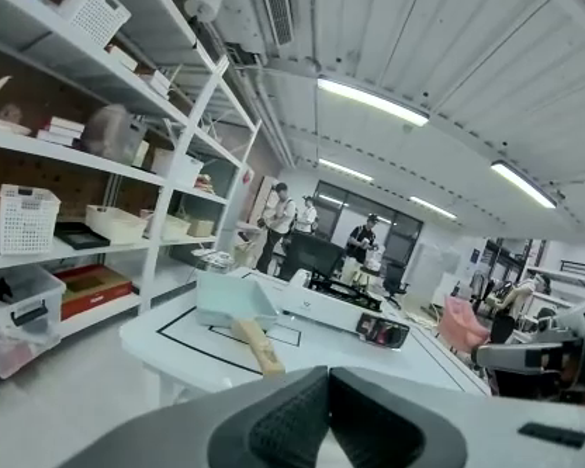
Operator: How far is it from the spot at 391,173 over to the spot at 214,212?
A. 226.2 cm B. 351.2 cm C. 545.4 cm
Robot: B
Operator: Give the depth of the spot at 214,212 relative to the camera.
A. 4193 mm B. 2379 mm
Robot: B
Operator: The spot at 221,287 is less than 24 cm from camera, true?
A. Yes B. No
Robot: B
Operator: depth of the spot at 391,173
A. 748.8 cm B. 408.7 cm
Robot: B
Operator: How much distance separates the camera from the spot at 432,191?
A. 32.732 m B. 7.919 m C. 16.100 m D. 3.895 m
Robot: D
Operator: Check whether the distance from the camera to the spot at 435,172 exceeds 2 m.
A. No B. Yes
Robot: B
